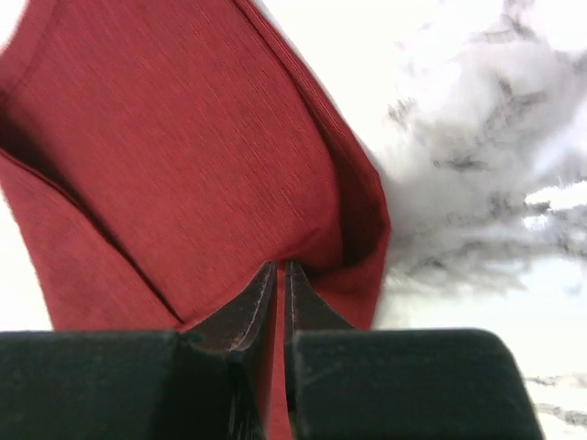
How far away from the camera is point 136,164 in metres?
0.18

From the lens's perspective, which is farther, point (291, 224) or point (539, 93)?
point (291, 224)

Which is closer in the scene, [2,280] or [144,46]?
[144,46]

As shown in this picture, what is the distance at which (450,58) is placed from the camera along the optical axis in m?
0.11

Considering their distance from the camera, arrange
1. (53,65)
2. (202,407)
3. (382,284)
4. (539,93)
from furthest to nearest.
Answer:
1. (53,65)
2. (382,284)
3. (539,93)
4. (202,407)

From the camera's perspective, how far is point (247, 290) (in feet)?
0.36

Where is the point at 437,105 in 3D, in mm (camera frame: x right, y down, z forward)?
(46, -38, 117)

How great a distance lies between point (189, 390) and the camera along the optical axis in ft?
0.15

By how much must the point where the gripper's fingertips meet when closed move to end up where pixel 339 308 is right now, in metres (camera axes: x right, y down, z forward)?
(0.025, 0.019, 0.010)

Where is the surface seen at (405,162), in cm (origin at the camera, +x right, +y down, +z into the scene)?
(3.9, -2.1, 12.9)

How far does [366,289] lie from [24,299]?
12.16 inches

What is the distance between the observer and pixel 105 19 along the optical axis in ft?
0.52

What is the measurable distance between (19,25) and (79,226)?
4.25 inches

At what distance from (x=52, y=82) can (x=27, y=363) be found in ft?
0.67

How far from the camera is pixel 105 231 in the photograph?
0.21 meters

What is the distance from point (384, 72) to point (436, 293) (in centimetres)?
8.6

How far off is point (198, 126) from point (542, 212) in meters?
0.14

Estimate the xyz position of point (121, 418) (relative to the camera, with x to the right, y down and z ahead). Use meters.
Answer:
(-0.015, 0.017, 0.030)

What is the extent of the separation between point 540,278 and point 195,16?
0.16 meters

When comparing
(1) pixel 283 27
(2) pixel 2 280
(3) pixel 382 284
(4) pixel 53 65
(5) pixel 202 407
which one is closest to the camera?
(5) pixel 202 407

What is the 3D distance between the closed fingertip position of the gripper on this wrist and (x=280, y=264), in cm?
1.6

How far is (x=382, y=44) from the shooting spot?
117mm

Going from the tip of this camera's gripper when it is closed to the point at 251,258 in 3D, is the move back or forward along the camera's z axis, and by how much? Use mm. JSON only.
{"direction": "forward", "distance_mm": 24}

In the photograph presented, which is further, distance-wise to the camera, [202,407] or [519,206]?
[519,206]

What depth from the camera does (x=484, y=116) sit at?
113 mm

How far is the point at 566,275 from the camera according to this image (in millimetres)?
120

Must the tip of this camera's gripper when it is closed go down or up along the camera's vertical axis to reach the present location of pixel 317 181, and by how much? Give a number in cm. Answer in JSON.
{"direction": "up", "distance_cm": 3.6}
